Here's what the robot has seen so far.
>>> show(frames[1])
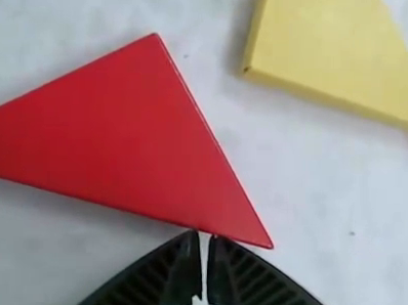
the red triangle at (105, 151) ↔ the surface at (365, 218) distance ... 0.084 m
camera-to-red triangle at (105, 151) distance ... 0.125 m
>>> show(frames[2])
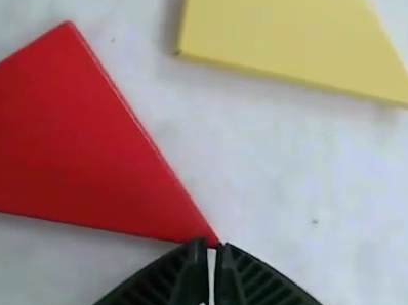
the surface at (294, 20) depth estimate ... 0.120 m
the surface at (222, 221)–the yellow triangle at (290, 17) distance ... 0.058 m
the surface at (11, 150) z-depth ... 0.114 m
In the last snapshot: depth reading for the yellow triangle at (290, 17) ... 0.120 m
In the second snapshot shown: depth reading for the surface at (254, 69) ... 0.120 m
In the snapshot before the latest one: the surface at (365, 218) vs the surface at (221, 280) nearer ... the surface at (221, 280)
